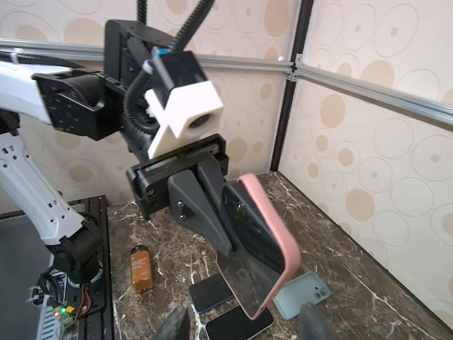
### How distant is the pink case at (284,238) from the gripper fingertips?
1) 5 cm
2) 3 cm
1

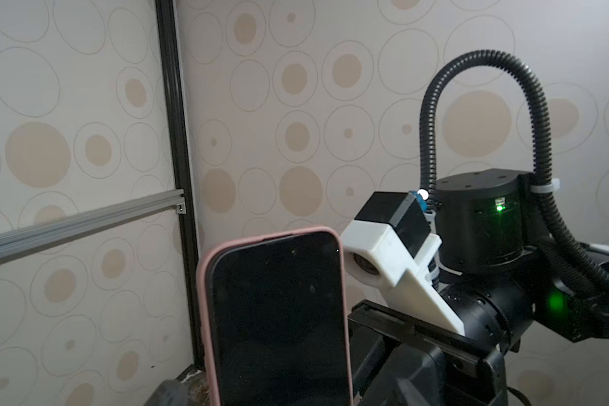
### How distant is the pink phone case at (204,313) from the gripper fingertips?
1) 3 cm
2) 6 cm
2

